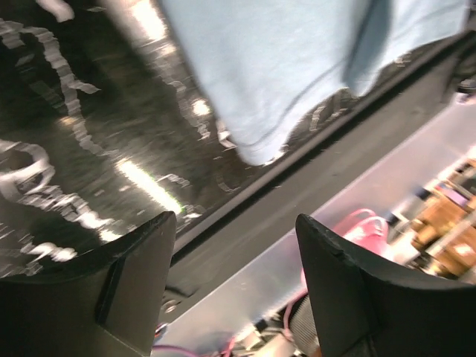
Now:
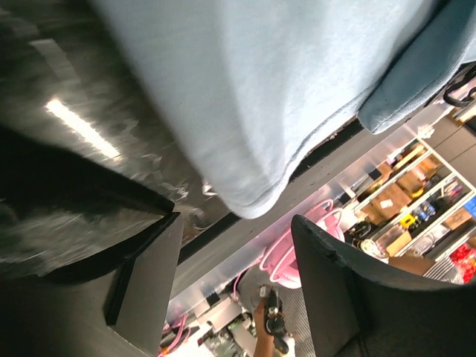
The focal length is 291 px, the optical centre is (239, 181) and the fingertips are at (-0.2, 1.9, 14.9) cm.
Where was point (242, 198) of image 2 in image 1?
[246, 136]
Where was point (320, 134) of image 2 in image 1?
[310, 96]
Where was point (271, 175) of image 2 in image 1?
[267, 118]
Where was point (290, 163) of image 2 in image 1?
[285, 116]
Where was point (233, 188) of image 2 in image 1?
[238, 127]
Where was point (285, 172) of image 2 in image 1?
[281, 122]
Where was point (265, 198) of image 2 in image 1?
[266, 140]
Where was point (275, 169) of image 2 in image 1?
[269, 112]
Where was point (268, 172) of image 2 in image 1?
[264, 115]
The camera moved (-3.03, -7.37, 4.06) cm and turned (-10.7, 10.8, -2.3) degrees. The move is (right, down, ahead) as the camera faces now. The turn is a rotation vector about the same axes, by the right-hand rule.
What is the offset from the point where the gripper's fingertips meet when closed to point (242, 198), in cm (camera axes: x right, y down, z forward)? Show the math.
Match in image 1: (246, 136)
Lens distortion: small
With the camera's turn undone = (246, 136) rotated by (10.7, -10.8, 2.3) degrees = (193, 76)
Shift in y = 76 - 198 = -122 px
Pixels from centre = 76 - 181 = -105 px
Depth = (focal length * move down - pixels from centre * move ahead) / shift = (291 * (-7.37) - (-105) * 4.06) / (-122) = (-2144.67 - (-426.3)) / (-122) = -1718.37 / (-122) = 14.1 cm
Right of the camera = (x - centre x) * depth / focal length = (242 - 239) * 14.1 / 291 = 0.1 cm
Down from the camera = (y - centre y) * depth / focal length = (198 - 181) * 14.1 / 291 = 0.8 cm
From the fingertips = (right, down, depth) - fingertips = (0.1, 0.8, 14.1) - (-0.2, 1.9, 14.9) = (0.3, -1.1, -0.8) cm
Between the fingers? maybe
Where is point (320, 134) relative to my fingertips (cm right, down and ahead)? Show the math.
Match in image 1: (310, 96)
Lens distortion: small
With the camera's turn undone = (310, 96) rotated by (10.7, -10.8, 2.3) degrees = (261, 38)
Shift in y = 38 - 134 = -96 px
Pixels from centre = 38 - 181 = -143 px
Depth = (focal length * move down - pixels from centre * move ahead) / shift = (291 * (-7.37) - (-143) * 4.06) / (-96) = (-2144.67 - (-580.58)) / (-96) = -1564.09 / (-96) = 16.3 cm
Right of the camera = (x - centre x) * depth / focal length = (320 - 239) * 16.3 / 291 = 4.5 cm
Down from the camera = (y - centre y) * depth / focal length = (134 - 181) * 16.3 / 291 = -2.6 cm
From the fingertips = (right, down, depth) - fingertips = (4.5, -2.6, 16.3) - (-0.2, 1.9, 14.9) = (4.7, -4.5, 1.4) cm
Between the fingers? no
